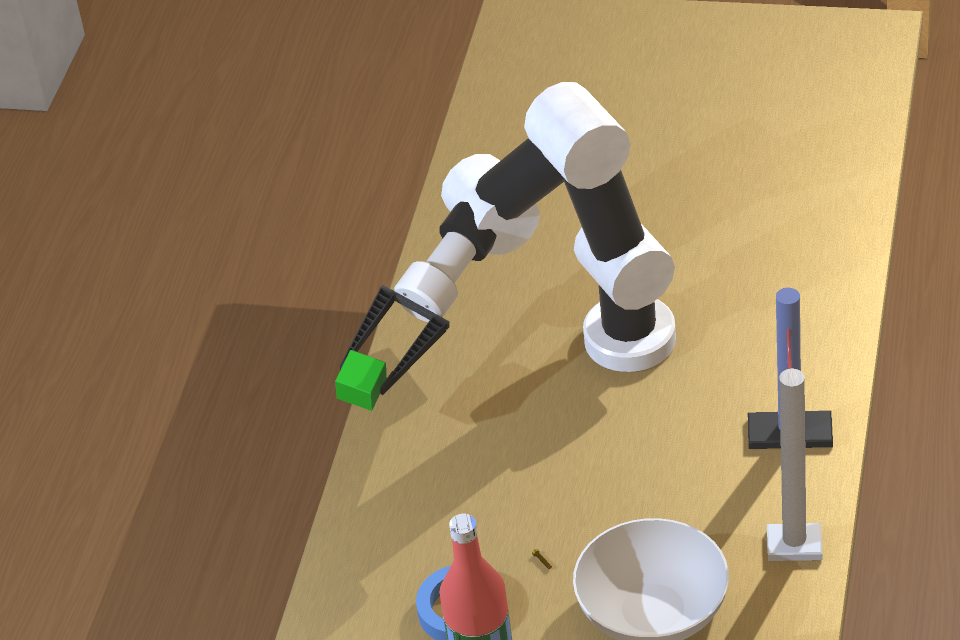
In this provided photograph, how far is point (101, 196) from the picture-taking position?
4.826m

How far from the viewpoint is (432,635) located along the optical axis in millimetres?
3190

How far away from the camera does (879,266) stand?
11.797 feet

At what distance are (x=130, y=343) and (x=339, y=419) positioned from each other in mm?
433

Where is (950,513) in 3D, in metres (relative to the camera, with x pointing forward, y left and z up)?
(4.076, -0.736, -0.303)

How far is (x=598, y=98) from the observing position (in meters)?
3.917

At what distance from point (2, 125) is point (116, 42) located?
308mm

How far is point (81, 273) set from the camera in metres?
4.676

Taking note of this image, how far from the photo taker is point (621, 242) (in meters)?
3.355

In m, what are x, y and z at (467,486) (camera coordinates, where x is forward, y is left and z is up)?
(3.371, 0.016, -0.215)

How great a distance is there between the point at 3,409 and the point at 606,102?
1.232 meters

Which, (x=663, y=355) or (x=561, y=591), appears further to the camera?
(x=663, y=355)

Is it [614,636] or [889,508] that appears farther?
[889,508]

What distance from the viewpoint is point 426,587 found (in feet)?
10.571

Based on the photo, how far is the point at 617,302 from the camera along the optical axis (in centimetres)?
339.7

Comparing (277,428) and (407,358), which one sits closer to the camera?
(407,358)

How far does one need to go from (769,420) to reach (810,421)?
0.053 meters
